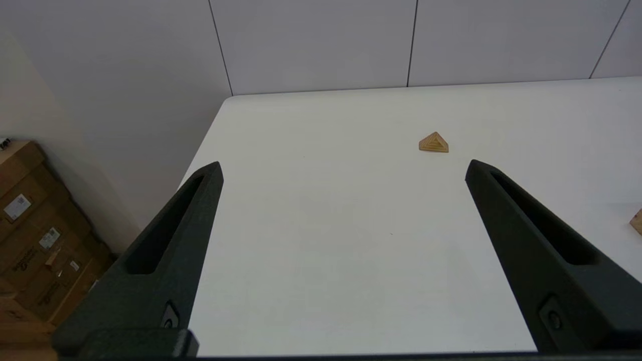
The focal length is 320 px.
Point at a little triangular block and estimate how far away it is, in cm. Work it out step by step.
Position in the image: (433, 143)
Opposite edges: (421, 140), (447, 142)
Apparent size = √((447 - 421)² + (142 - 140)²) = 26 px
Actual size ≈ 4.2 cm
Distance = focal length · actual size / apparent size = 320 · 4.2 / 26 = 51.7 cm
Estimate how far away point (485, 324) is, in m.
0.321
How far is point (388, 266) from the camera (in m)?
0.376
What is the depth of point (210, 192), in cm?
10.3
